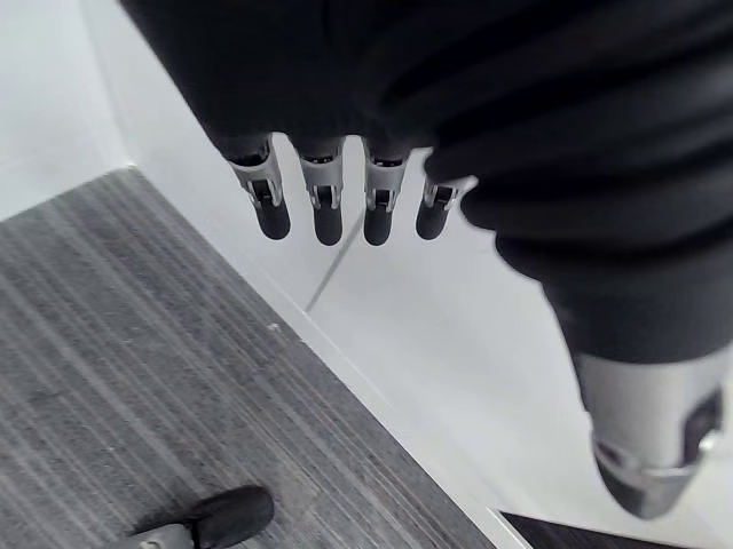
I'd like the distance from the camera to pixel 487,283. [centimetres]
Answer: 30.7
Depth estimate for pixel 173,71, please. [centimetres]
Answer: 6.2
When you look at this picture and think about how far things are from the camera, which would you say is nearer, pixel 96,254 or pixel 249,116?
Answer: pixel 249,116
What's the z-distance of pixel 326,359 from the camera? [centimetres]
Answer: 64.8
